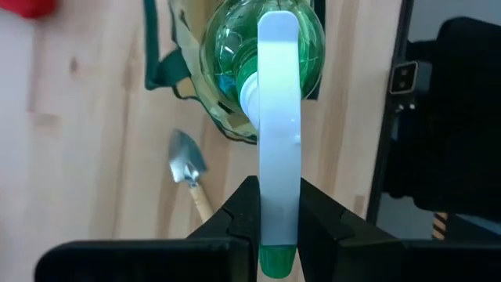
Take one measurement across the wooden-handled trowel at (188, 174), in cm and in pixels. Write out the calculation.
Actual size ≈ 4.6 cm
Endpoints: (174, 180), (206, 169)
Size in the image = √((206 - 174)² + (180 - 169)²) = 34 px
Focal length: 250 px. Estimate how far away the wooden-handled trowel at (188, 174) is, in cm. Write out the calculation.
Depth = focal length × actual size / size in the image = 250 × 4.6 / 34 = 33.8 cm
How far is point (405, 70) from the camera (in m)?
0.362
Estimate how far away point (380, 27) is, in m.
0.388
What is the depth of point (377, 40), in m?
0.388
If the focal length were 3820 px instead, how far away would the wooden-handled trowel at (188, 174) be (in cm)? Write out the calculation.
Depth = focal length × actual size / size in the image = 3820 × 4.6 / 34 = 516.8 cm
